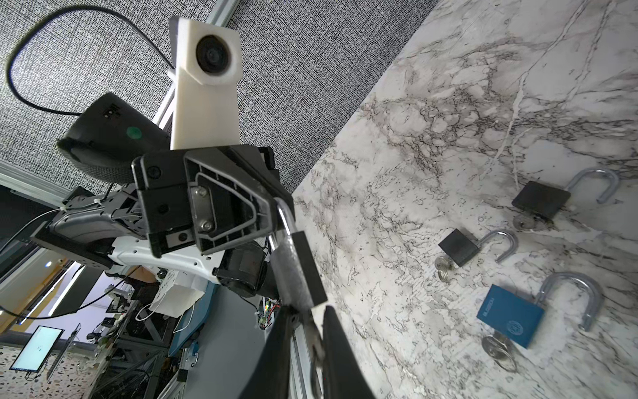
camera depth of the black padlock near x=299, y=273: 9 centimetres
the marble counter near x=449, y=103 z-depth: 38 centimetres
depth of the open blue padlock near x=509, y=318: 19 centimetres
which nearer point x=52, y=181 vs point x=489, y=156: point x=489, y=156
camera range to point x=172, y=132: 15 centimetres
